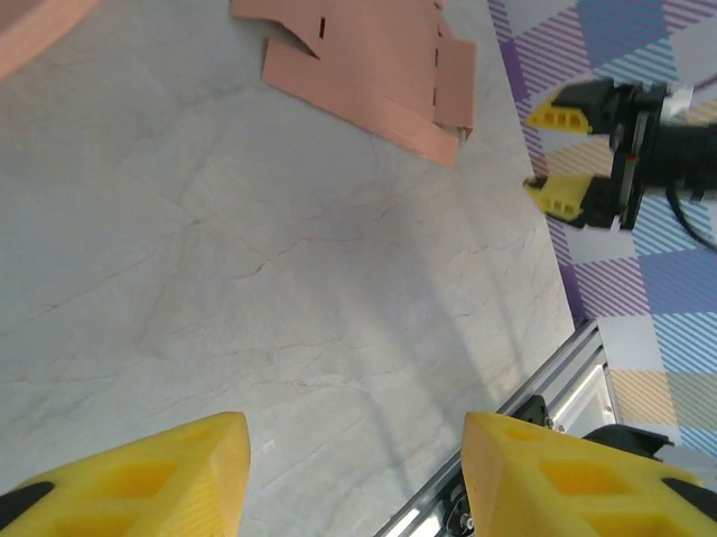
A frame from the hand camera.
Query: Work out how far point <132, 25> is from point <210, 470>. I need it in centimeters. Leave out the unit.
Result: 30.6
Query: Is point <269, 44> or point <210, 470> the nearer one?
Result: point <210, 470>
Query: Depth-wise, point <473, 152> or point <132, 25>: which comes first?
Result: point <132, 25>
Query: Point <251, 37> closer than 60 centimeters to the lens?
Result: Yes
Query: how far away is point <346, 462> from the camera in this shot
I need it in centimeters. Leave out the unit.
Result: 34.7
